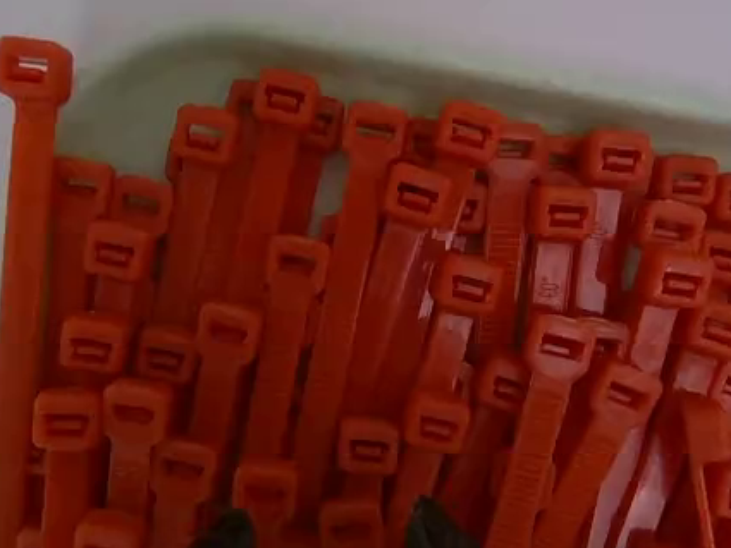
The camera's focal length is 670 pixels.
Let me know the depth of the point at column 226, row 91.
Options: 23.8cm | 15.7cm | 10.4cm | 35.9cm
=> 10.4cm
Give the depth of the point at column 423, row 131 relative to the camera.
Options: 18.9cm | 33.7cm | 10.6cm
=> 10.6cm
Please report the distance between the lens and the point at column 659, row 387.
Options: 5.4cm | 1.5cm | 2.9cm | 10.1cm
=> 10.1cm
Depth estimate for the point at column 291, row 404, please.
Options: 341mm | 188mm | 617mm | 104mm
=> 104mm
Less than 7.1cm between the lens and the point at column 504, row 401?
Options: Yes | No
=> No
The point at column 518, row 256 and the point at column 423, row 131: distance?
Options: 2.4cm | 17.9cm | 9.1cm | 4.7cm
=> 2.4cm
